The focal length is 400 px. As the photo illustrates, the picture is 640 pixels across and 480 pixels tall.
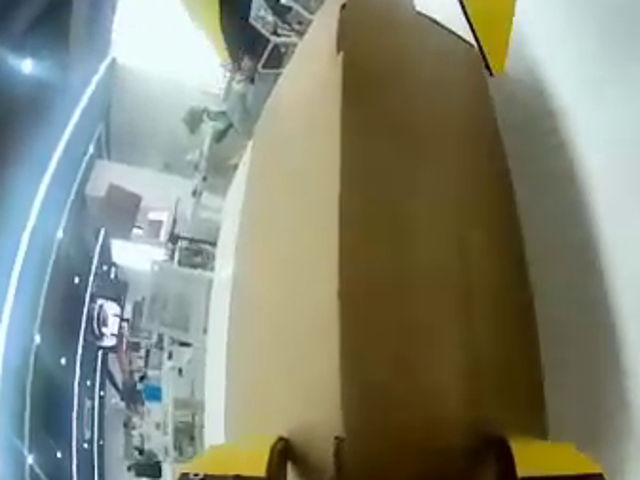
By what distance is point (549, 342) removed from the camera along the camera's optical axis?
136mm

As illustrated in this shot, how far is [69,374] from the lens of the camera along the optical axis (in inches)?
190.85

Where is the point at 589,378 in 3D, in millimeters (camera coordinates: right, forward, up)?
(96, 114, -50)

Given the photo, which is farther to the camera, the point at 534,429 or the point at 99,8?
the point at 99,8

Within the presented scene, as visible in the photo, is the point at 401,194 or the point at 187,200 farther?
the point at 187,200

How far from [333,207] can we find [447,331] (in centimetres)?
5.3

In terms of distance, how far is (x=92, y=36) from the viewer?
4.262 meters

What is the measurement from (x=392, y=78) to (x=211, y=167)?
432.2 cm

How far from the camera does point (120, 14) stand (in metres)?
4.497

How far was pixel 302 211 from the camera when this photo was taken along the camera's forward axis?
0.148 metres

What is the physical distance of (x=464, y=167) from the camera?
157mm

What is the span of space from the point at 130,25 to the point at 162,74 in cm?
96.5

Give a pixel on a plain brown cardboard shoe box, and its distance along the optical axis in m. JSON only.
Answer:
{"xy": [390, 241], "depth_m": 0.123}

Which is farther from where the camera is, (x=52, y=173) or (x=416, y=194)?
(x=52, y=173)

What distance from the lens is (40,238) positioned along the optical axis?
4.388 metres

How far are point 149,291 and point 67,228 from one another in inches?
154.32

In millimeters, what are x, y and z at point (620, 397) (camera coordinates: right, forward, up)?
(101, 101, -53)

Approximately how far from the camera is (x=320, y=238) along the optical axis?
127 mm
